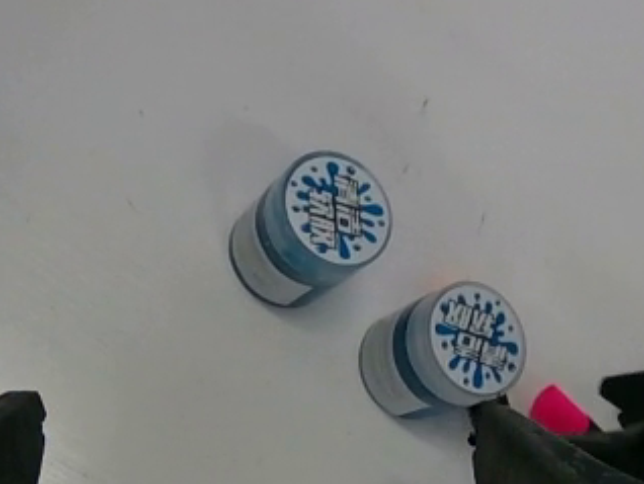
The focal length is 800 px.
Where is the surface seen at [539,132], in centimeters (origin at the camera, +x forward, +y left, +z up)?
(59.2, -15.6, 7.7)

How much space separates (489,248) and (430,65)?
0.438ft

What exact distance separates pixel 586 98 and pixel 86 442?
45.4 centimetres

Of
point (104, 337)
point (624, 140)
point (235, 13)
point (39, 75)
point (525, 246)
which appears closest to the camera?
point (104, 337)

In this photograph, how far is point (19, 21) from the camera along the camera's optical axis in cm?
43.7

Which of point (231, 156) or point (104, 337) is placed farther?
point (231, 156)

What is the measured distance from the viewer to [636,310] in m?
0.57

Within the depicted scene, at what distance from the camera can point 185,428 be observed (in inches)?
15.68

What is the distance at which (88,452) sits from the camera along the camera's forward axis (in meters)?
0.37

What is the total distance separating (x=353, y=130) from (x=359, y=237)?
0.429 ft

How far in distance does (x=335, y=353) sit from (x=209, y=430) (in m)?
0.09

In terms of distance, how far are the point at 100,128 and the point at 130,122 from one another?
18 millimetres

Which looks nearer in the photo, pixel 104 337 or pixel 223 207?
pixel 104 337

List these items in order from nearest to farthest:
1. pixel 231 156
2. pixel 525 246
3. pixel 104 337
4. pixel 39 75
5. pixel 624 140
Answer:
pixel 104 337, pixel 39 75, pixel 231 156, pixel 525 246, pixel 624 140

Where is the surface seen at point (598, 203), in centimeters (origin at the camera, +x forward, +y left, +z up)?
(59.5, -20.1, 2.7)

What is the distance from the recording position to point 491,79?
1.929 ft

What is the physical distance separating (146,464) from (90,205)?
0.14m

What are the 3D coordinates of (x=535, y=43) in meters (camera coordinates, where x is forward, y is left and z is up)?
(0.623, -0.160, 0.147)

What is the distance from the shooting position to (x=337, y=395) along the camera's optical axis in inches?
17.46

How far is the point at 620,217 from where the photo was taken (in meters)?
0.60

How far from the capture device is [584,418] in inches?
19.61

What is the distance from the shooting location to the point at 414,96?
549mm
